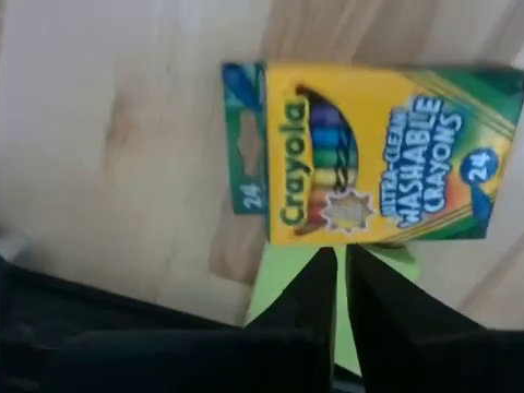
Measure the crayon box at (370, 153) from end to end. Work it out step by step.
Physical size ~ 12.0 cm
Opposite edges: (228, 153), (508, 153)
Size in the image = 508 - 228 = 280 px
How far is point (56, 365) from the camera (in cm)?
3.6
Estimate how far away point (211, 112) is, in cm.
16.2
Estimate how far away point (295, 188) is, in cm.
14.1
